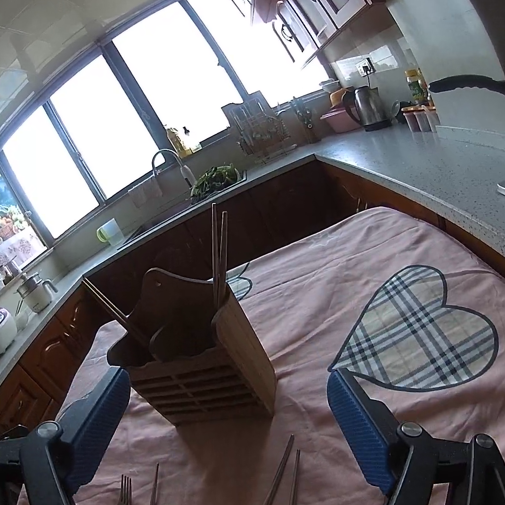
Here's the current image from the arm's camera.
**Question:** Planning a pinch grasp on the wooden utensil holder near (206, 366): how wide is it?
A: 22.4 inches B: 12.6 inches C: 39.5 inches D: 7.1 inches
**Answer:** D: 7.1 inches

